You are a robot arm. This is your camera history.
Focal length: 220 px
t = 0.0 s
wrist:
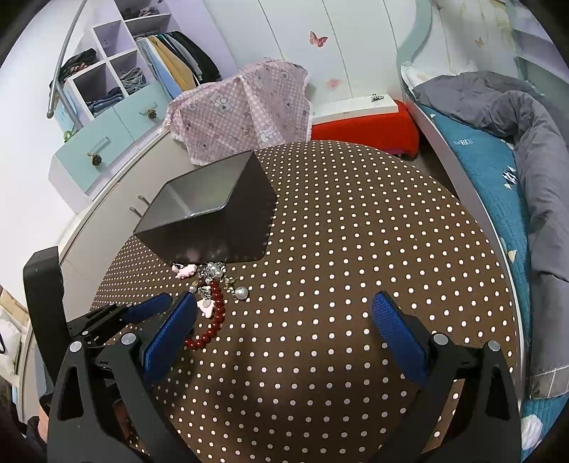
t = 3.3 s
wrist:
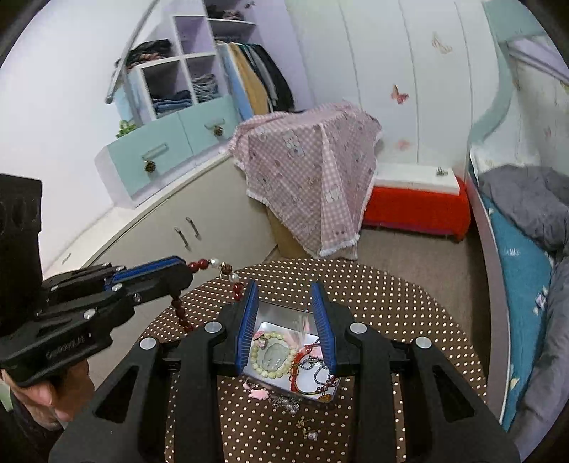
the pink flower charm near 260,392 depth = 21.5 centimeters
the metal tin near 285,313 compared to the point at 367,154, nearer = the metal tin near 285,313
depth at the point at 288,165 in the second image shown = 97.0 centimeters
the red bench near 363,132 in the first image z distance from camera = 117.0 centimeters
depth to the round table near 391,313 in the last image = 26.0 centimeters
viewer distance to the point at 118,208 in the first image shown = 69.4 centimeters
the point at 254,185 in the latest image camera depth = 111.1 centimeters
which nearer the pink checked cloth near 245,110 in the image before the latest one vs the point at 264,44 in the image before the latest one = the pink checked cloth near 245,110 in the image before the latest one
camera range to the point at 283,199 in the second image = 110.3 centimeters
